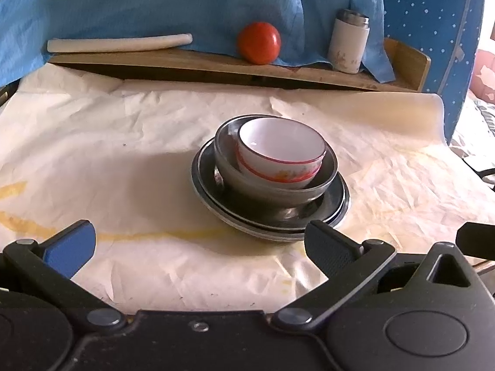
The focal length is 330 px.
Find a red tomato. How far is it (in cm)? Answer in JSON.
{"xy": [260, 40], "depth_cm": 47.9}
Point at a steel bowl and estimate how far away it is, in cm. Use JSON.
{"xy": [257, 191], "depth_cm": 27.8}
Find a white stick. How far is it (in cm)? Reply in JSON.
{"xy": [161, 42], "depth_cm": 49.9}
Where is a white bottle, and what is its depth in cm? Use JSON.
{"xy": [352, 26], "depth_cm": 49.1}
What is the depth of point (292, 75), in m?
0.504
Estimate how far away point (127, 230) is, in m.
0.279
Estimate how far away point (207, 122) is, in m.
0.463
